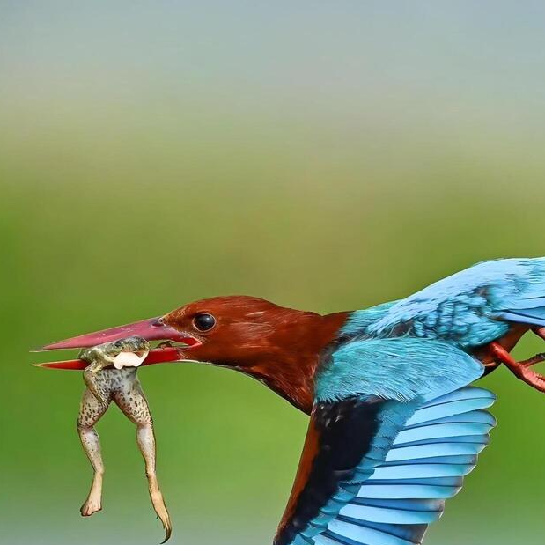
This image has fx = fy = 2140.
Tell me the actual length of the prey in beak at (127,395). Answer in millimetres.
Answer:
86 mm.
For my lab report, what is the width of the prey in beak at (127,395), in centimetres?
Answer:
2.7 cm.
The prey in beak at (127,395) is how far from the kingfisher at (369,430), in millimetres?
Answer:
96 mm.
